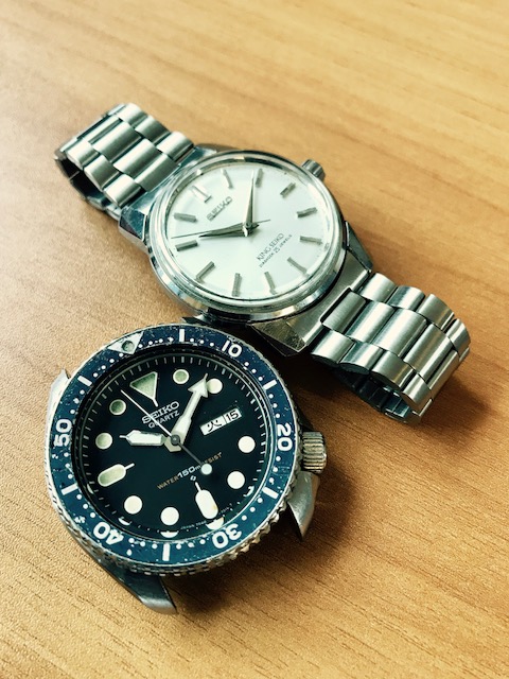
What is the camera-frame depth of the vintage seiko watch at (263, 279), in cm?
10.5
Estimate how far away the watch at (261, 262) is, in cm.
10.5
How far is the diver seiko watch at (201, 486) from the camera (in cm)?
9.2
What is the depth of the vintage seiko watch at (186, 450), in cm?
9.2
